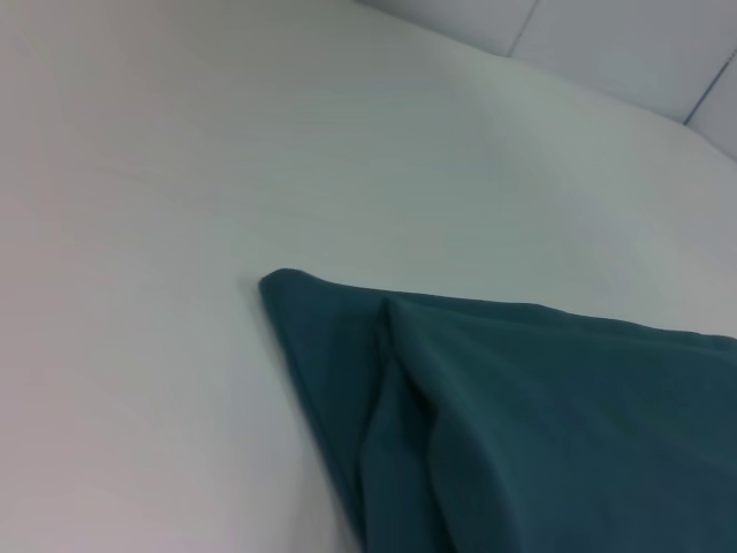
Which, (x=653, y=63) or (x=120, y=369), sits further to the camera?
(x=653, y=63)

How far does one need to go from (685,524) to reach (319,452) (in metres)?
0.186

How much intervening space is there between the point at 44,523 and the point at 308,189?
27.6 cm

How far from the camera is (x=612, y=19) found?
104.1 cm

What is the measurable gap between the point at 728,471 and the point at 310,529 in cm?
25.3

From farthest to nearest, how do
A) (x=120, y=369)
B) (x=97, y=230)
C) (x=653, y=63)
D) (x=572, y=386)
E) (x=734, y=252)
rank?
(x=653, y=63) > (x=734, y=252) > (x=572, y=386) > (x=97, y=230) > (x=120, y=369)

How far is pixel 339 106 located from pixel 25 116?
10.67 inches

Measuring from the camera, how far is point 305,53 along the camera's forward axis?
0.660 meters

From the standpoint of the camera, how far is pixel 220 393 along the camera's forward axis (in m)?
0.275

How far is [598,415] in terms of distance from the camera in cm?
37.0

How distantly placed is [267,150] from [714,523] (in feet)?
1.087

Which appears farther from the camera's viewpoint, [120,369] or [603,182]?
[603,182]

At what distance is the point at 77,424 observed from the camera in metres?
0.237

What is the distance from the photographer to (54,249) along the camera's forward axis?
11.83 inches

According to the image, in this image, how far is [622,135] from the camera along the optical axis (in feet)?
3.113

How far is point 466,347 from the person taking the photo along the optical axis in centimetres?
36.8

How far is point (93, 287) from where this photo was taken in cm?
29.2

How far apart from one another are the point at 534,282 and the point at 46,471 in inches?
13.17

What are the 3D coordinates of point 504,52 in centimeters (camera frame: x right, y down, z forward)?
(20.8, -33.2, 102.3)

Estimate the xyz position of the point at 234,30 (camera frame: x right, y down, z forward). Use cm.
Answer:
(-11.2, -22.2, 62.7)

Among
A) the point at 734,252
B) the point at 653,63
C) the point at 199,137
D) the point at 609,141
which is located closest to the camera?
the point at 199,137

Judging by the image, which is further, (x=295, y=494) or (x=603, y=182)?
(x=603, y=182)

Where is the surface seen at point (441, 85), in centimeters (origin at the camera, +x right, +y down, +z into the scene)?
(8.8, -21.3, 76.9)
